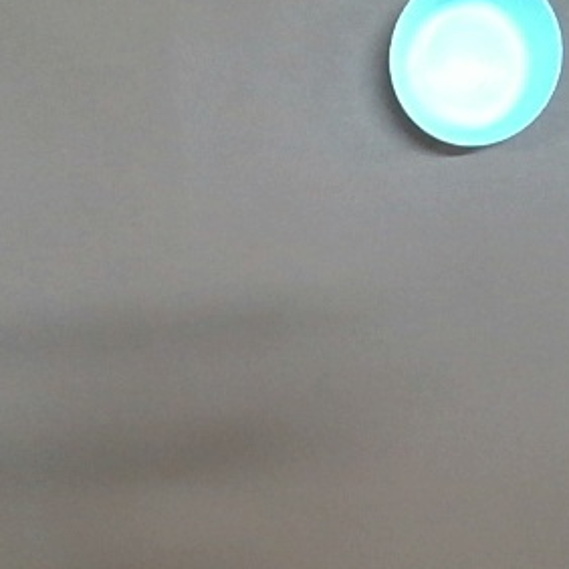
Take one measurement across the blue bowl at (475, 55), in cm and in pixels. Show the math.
Actual span ≈ 12.4 cm
Edge pixels: (388, 57), (561, 57)
Apparent span = 561 − 388 = 173 px
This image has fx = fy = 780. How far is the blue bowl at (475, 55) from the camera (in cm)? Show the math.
Distance from the camera = focal length × actual span ÷ apparent span = 780 × 12.4 ÷ 173 = 55.9 cm
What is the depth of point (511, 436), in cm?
63.9
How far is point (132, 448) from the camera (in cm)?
65.5
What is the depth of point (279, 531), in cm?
66.6
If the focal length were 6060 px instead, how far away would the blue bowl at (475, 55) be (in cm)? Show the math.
Distance from the camera = focal length × actual span ÷ apparent span = 6060 × 12.4 ÷ 173 = 434.4 cm
